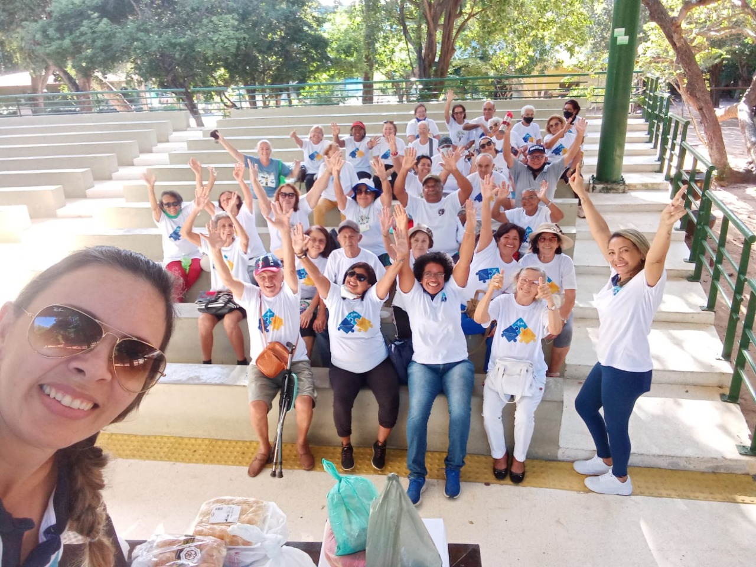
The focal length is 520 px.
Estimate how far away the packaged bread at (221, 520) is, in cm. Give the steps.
Edge pixels: (194, 521), (264, 521)
Actual size ~ 22.0 cm
Apparent size = 264 - 194 = 70 px
Distance = focal length * actual size / apparent size = 520 * 22.0 / 70 = 163.4 cm
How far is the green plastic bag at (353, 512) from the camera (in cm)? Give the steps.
Edge pixels: (328, 459), (338, 556)
Actual size ~ 33.7 cm
Apparent size = sqrt((338 - 328)**2 + (556 - 459)**2) = 98 px
Distance = focal length * actual size / apparent size = 520 * 33.7 / 98 = 178.8 cm
